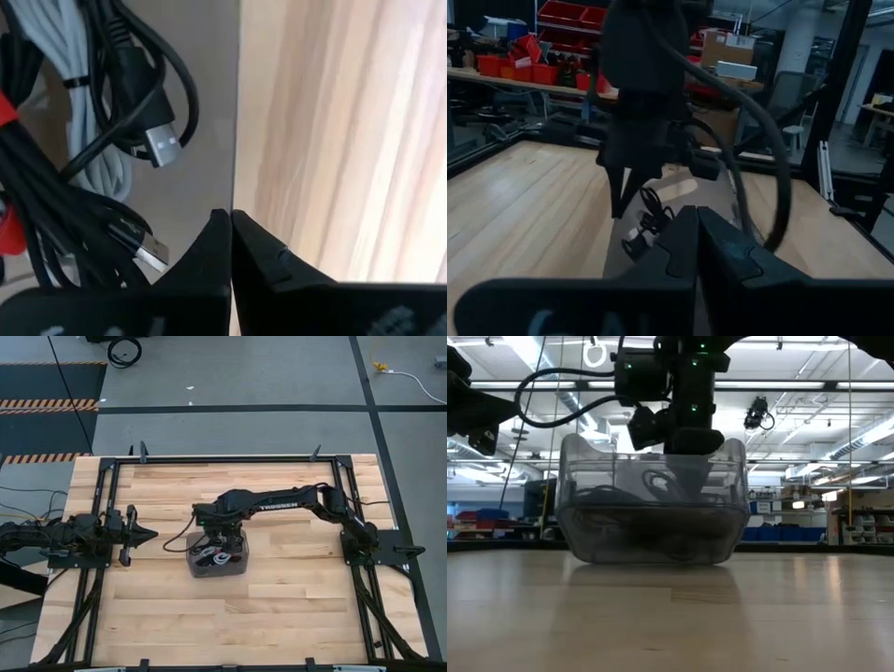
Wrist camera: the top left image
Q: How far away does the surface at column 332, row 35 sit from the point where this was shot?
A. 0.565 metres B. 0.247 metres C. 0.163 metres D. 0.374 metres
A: C.
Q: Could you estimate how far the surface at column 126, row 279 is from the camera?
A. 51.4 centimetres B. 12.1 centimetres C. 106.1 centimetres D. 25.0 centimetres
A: B.
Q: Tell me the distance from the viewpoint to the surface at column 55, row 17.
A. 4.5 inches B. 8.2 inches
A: A.
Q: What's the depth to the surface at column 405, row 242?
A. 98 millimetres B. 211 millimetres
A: B.
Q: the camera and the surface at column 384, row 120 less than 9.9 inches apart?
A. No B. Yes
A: B.
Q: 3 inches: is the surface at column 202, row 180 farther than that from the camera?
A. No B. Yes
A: B.
